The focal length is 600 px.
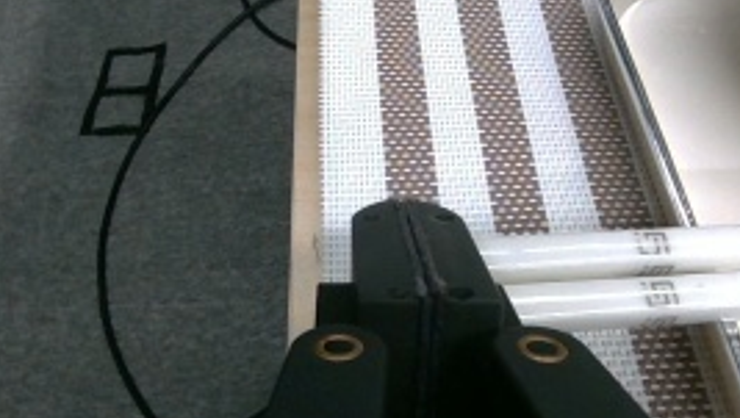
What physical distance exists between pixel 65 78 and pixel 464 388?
1.18 metres

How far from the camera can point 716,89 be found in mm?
146

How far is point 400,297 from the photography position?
0.247ft

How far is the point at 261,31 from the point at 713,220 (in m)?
1.08

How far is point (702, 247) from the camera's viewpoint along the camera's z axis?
0.10 m

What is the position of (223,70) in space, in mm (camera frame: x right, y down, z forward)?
(-263, -248, 1069)

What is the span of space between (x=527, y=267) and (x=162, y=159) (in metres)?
0.96

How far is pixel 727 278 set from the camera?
0.10 metres

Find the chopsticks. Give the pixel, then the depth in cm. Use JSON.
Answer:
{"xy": [735, 267], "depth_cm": 10.0}

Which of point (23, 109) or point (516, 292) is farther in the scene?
point (23, 109)

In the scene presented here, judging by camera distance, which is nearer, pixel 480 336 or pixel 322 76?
pixel 480 336

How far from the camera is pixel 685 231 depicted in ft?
0.33

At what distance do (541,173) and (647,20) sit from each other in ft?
0.18

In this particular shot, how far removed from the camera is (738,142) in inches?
5.45

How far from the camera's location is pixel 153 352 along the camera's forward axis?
0.81m

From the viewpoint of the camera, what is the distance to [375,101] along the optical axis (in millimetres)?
149

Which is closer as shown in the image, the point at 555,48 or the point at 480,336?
the point at 480,336

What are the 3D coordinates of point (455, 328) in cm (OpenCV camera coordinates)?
(1.0, 1.5, 7.4)

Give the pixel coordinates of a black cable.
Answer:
[106,222]
